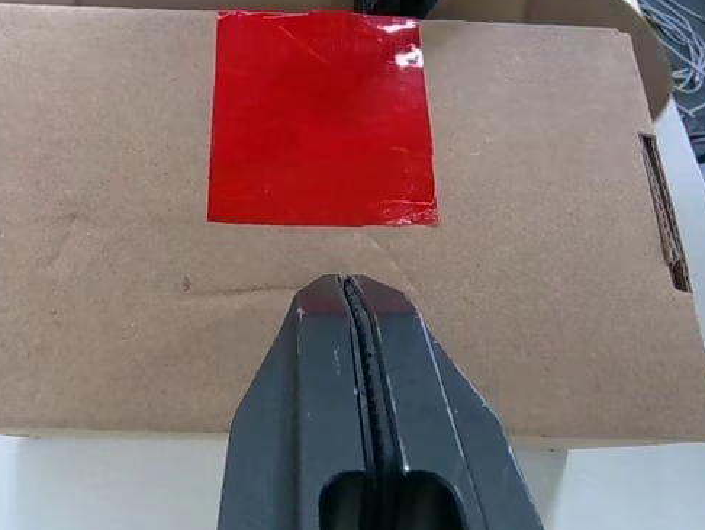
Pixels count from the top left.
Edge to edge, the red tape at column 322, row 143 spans 4.5 centimetres.
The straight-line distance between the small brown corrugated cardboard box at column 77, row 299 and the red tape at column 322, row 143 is 5.6 centimetres.
